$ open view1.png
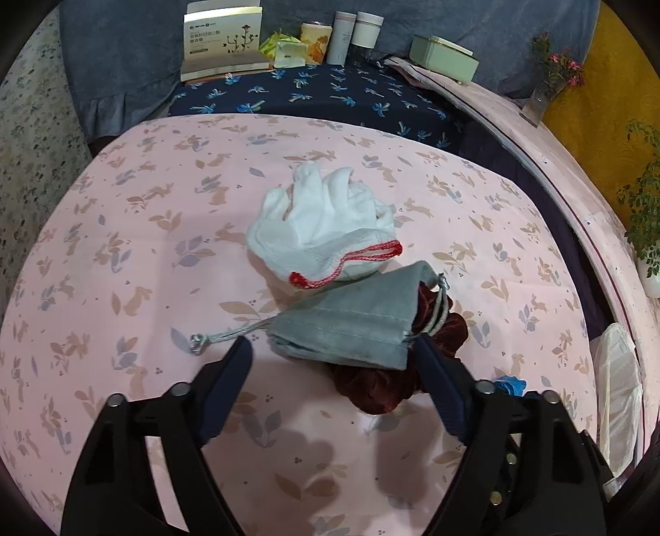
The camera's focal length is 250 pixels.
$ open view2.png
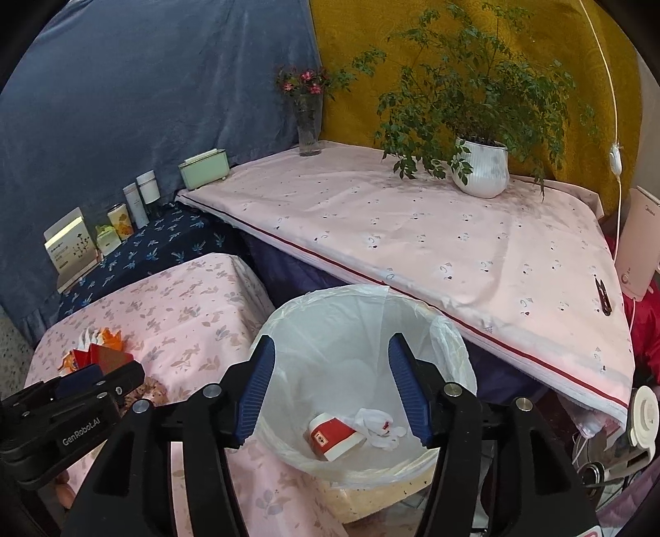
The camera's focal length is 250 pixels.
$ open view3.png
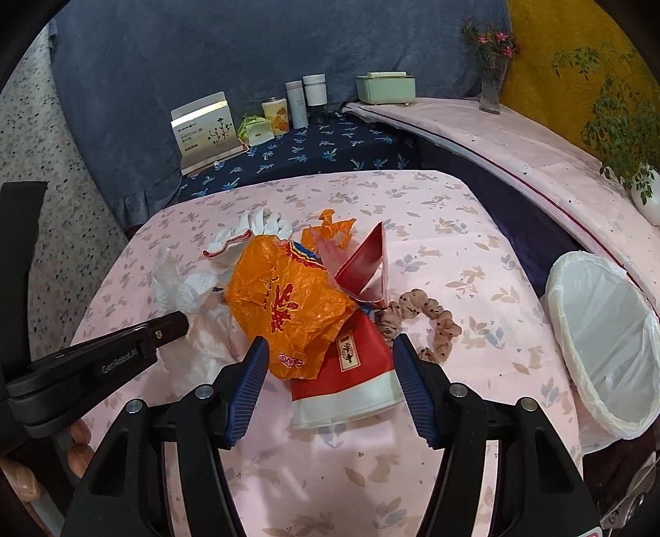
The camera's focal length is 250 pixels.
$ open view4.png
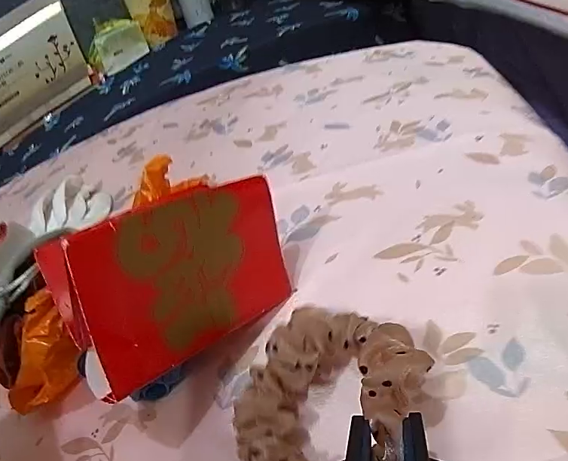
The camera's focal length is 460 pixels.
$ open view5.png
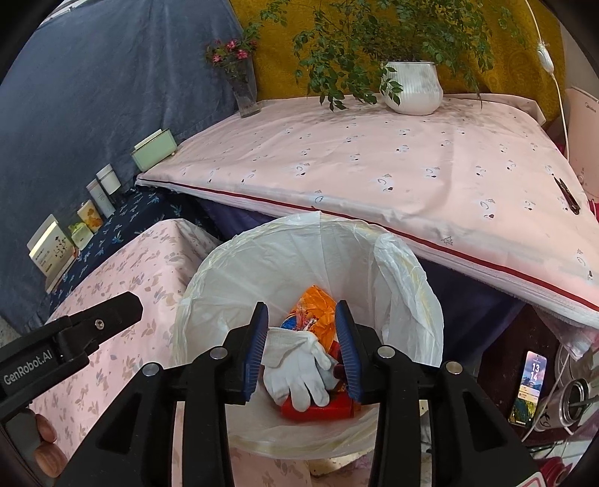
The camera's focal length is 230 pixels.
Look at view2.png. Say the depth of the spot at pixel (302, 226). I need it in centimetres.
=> Measured from the camera, the spot at pixel (302, 226) is 45.3 cm away.
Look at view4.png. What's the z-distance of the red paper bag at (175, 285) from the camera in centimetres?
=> The estimated depth of the red paper bag at (175, 285) from the camera is 15.9 cm.
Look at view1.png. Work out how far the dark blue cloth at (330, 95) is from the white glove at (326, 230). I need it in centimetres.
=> The straight-line distance between the dark blue cloth at (330, 95) and the white glove at (326, 230) is 39.8 cm.
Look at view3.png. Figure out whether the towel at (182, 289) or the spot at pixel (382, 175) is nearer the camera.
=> Of the towel at (182, 289) and the spot at pixel (382, 175), the one nearer the lens is the towel at (182, 289).
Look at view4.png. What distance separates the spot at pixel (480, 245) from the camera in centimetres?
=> Relative to the camera, the spot at pixel (480, 245) sits at a depth of 18.5 cm.
